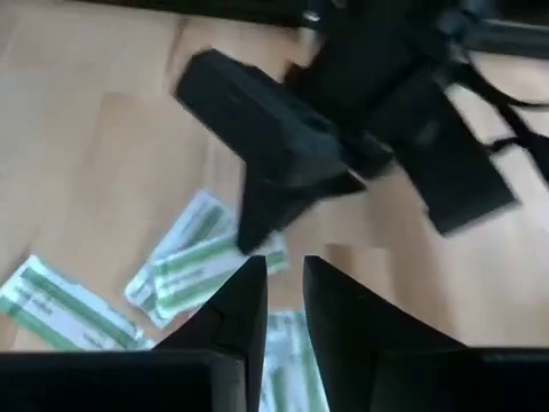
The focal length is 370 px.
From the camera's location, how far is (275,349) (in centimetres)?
21.8

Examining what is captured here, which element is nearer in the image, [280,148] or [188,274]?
[280,148]

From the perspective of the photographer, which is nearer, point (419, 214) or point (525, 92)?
point (419, 214)

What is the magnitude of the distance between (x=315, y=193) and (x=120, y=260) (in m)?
0.131

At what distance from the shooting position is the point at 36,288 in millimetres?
209

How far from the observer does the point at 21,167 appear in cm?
24.4

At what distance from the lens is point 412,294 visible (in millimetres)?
252

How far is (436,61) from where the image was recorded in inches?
6.02

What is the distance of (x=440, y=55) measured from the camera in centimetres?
15.1

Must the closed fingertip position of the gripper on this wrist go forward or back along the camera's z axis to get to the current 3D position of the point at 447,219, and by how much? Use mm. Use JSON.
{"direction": "forward", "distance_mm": 61}

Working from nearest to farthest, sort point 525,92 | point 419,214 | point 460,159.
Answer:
point 460,159, point 419,214, point 525,92

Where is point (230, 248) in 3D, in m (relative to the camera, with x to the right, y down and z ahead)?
(-0.029, 0.028, 0.243)

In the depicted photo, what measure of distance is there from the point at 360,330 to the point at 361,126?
0.393ft

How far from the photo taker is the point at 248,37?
33.9cm

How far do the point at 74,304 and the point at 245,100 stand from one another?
171 millimetres

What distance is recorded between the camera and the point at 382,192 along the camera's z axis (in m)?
0.285

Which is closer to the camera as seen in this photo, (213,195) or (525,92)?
(213,195)

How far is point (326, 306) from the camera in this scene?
82mm

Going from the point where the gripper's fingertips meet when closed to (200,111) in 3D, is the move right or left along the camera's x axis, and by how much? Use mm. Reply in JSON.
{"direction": "left", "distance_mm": 29}

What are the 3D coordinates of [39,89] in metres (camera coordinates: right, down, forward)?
(-0.184, -0.091, 0.275)

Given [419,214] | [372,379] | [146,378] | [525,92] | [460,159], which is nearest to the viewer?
[146,378]

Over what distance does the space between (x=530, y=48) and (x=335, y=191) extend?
336 millimetres

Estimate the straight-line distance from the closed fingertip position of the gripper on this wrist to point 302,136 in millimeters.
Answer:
39

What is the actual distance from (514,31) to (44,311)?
47.6cm

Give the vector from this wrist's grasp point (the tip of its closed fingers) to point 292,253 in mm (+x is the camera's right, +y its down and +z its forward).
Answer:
(7, 13, 140)

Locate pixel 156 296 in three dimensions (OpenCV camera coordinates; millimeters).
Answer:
(-72, 55, 220)

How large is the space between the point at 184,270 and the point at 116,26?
235mm
